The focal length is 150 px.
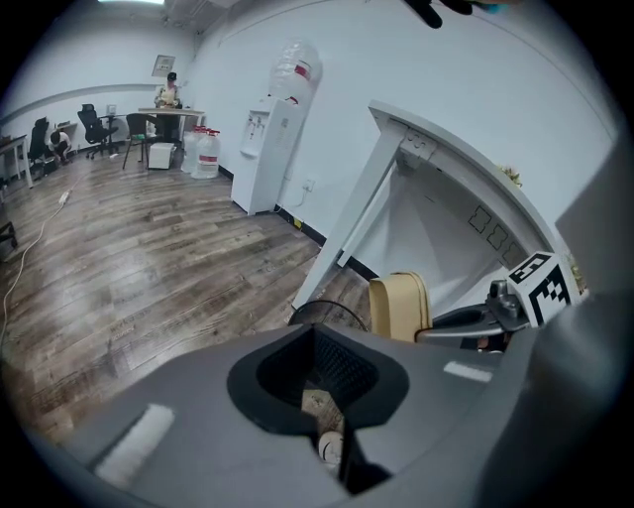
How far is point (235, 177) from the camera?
103.8 cm

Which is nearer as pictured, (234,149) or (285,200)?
(285,200)

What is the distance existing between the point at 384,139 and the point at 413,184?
23.32 inches

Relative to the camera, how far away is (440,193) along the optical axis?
0.635 metres

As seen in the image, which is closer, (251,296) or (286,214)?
(251,296)

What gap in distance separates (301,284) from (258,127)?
3.396 feet

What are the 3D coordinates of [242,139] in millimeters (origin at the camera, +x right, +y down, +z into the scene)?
(-538, -833, 877)

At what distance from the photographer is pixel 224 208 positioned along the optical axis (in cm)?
104.3

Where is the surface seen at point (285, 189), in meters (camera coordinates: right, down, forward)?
(-0.245, -0.527, 1.165)

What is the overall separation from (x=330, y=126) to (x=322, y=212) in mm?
600

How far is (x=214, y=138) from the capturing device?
117.0 centimetres

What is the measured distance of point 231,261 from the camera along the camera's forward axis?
2.343ft

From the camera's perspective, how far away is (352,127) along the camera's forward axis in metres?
0.749

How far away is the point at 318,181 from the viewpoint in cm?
99.6

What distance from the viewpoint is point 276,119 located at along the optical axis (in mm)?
735

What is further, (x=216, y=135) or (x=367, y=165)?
(x=216, y=135)

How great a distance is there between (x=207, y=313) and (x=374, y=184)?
2.299 feet

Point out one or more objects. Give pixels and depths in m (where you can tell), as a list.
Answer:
- container (400, 306): 0.170 m
- water dispenser (281, 119)
